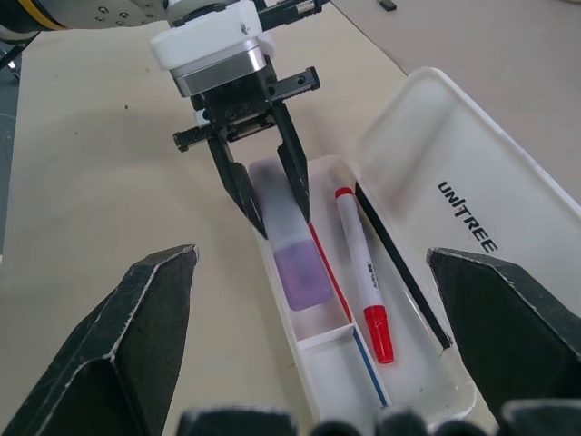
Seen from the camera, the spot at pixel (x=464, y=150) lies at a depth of 219 mm.
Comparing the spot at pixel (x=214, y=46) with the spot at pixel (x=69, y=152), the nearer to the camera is the spot at pixel (x=214, y=46).
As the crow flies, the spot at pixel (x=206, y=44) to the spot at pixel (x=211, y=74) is 13 mm.
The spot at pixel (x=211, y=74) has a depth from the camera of 160 mm.
